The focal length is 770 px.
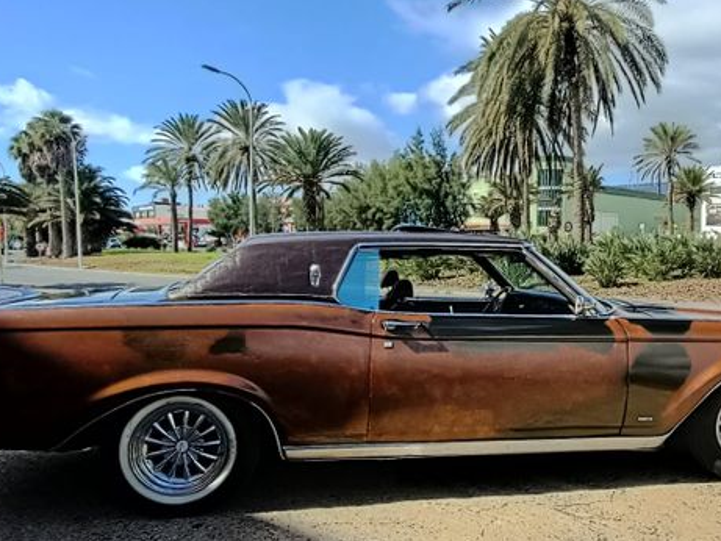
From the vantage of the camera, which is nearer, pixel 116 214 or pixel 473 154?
pixel 473 154

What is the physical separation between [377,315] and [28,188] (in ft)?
245

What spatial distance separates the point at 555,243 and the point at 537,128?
5028 mm

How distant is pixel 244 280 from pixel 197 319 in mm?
453

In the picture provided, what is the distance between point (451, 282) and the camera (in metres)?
7.88

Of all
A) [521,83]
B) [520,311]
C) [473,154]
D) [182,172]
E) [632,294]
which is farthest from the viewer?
[182,172]

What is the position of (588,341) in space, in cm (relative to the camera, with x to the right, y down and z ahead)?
(124, 39, 408)

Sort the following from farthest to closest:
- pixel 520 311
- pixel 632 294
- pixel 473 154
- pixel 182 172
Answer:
1. pixel 182 172
2. pixel 473 154
3. pixel 632 294
4. pixel 520 311

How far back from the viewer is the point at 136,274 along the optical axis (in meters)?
40.5

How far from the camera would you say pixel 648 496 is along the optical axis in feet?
13.6

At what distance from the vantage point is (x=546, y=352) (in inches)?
160

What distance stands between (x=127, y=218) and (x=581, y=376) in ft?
245

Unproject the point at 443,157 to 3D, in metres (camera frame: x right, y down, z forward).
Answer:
(4.22, -5.71, 38.81)

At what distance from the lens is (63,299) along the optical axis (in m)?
4.53

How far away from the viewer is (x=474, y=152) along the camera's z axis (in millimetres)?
29111

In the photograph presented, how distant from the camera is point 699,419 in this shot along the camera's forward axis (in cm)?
423

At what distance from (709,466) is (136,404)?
3.17 metres

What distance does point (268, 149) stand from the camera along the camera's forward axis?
49.3 metres

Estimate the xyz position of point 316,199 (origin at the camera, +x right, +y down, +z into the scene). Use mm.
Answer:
(-2300, -4019, 44799)

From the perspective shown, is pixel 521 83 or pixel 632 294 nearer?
pixel 632 294

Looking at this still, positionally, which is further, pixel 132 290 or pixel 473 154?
pixel 473 154

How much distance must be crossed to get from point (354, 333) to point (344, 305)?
19 cm

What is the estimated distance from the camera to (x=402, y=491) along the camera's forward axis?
4456 mm
